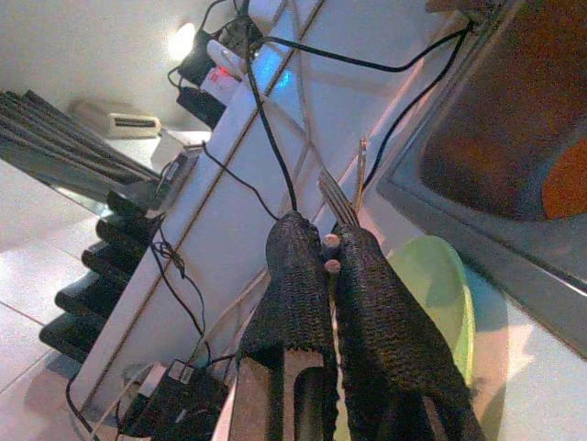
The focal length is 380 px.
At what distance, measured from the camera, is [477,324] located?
192 mm

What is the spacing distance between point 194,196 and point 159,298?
0.19 meters

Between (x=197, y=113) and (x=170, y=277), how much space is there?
0.27 m

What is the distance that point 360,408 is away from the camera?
64 mm

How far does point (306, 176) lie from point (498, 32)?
0.983ft

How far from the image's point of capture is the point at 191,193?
0.56 metres

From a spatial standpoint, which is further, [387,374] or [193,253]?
[193,253]

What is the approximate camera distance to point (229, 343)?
633 mm

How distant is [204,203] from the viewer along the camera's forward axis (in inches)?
22.39

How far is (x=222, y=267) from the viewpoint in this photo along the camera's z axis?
598mm

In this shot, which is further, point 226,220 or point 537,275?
point 226,220

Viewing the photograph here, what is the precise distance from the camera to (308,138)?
21.24 inches

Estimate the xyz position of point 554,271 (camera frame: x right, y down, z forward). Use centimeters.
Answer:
(11.5, 2.2, 16.5)

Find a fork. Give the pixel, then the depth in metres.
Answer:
[341,204], 0.125 metres

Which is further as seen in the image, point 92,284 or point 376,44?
point 92,284

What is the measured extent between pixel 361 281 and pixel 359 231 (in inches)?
0.92

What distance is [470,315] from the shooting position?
18.3cm

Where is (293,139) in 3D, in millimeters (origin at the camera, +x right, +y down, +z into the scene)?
(-4, -121, 540)
